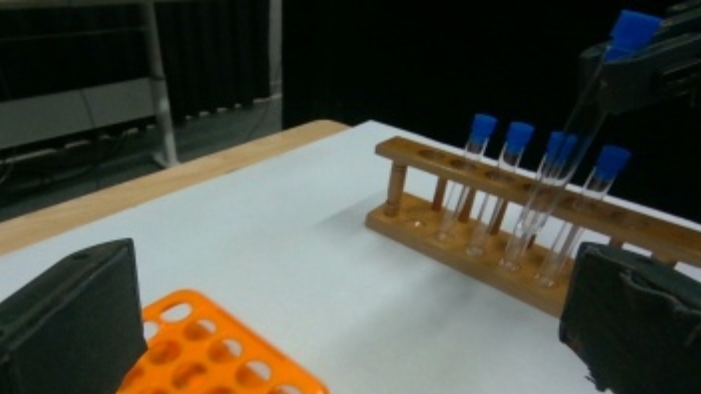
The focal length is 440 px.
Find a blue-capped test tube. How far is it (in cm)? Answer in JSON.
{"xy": [484, 123], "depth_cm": 32.9}
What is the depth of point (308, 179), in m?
0.51
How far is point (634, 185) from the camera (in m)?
0.82
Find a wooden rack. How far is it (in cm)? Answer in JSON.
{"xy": [404, 219], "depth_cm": 41.6}
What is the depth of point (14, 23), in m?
1.56
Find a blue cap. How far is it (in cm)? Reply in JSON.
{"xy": [638, 25], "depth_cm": 19.3}
